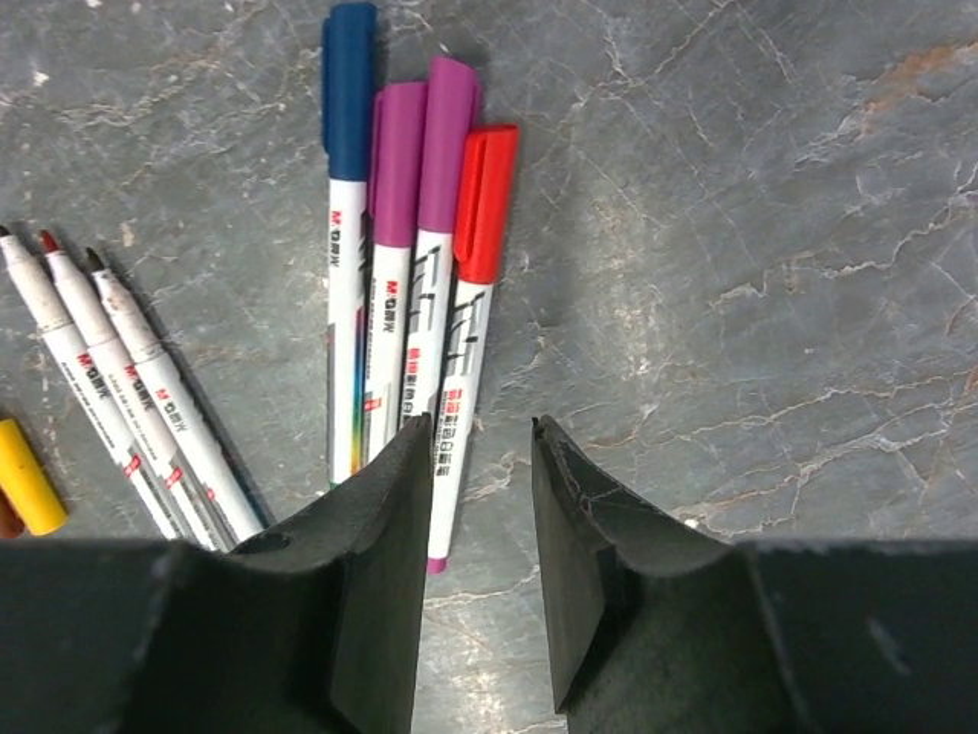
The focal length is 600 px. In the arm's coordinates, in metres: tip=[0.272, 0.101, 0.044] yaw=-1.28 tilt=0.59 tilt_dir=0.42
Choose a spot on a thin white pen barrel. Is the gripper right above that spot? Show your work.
Thin white pen barrel: at (469, 312)
Where the gripper would land: (492, 387)
Gap right in the picture ≈ -0.006 m
Gap up in the picture ≈ 0.026 m
Picture right, in the arm's axes = (cos(yaw), sin(yaw)) = (cos(-1.28), sin(-1.28)) = (0.287, -0.958)
Picture up, in the arm's axes = (-sin(yaw), cos(yaw)) = (0.958, 0.287)
Move = gap right × picture right + gap up × picture up = -0.006 × (0.287, -0.958) + 0.026 × (0.958, 0.287) = (0.023, 0.013) m
Goal = tip + move = (0.272, 0.101) + (0.023, 0.013) = (0.295, 0.114) m
Length of the move = √(0.023² + 0.013²) = 0.026 m
Lined up (within 0.02 m)? 0.026 ≥ 0.02, so no
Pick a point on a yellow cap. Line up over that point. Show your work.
Yellow cap: at (25, 485)
Where the gripper would land: (492, 387)
Gap right in the picture ≈ -0.157 m
Gap up in the picture ≈ -0.037 m
Picture right, in the arm's axes = (cos(yaw), sin(yaw)) = (cos(-1.28), sin(-1.28)) = (0.287, -0.958)
Picture up, in the arm's axes = (-sin(yaw), cos(yaw)) = (0.958, 0.287)
Move = gap right × picture right + gap up × picture up = -0.157 × (0.287, -0.958) + (-0.037) × (0.958, 0.287) = (-0.081, 0.140) m
Goal = tip + move = (0.272, 0.101) + (-0.081, 0.140) = (0.191, 0.241) m
Length of the move = √((-0.081)² + 0.140²) = 0.162 m
Lined up before the move (within 0.02 m)? 0.162 ≥ 0.02, so no
